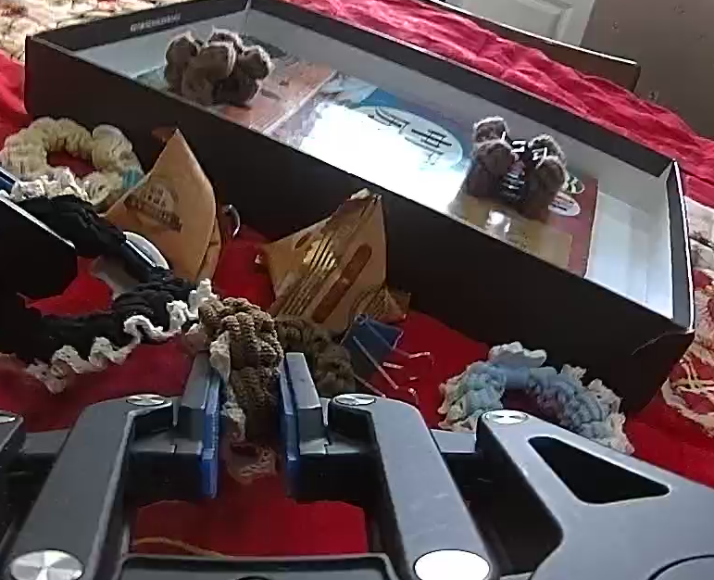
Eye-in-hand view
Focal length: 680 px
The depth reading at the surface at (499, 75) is 56.9 cm.
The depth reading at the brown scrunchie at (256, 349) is 13.5 cm.
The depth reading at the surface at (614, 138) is 41.0 cm.
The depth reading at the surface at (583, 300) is 23.7 cm.
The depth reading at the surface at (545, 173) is 33.8 cm.
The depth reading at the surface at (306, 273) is 22.3 cm.
